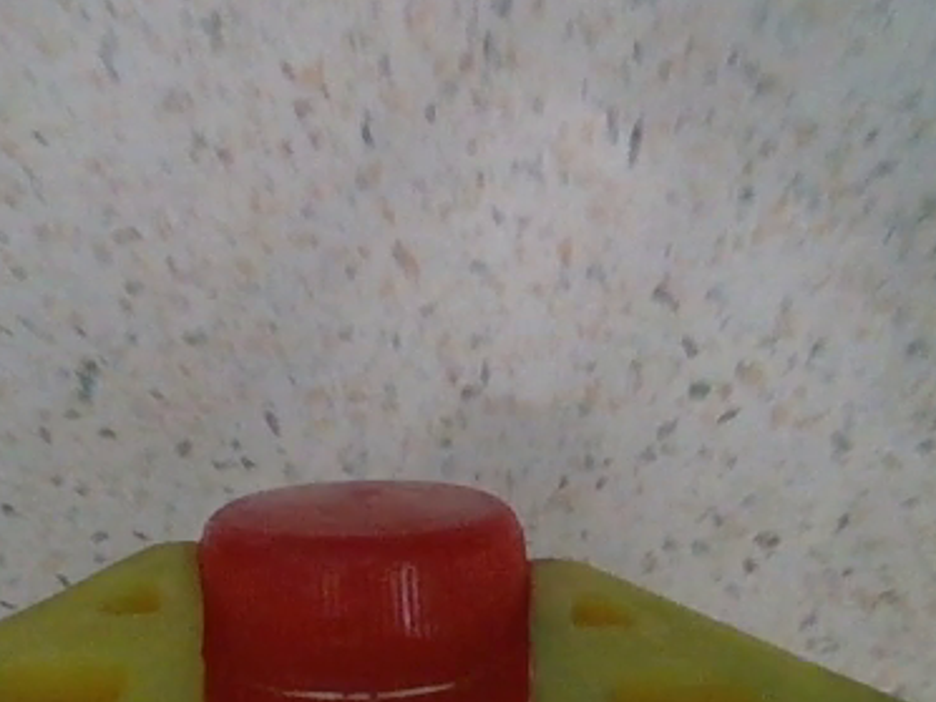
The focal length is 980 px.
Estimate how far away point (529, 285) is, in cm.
16.3
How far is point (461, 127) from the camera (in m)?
0.170
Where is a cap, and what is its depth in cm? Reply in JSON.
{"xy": [363, 600], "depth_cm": 7.8}
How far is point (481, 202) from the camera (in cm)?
16.7
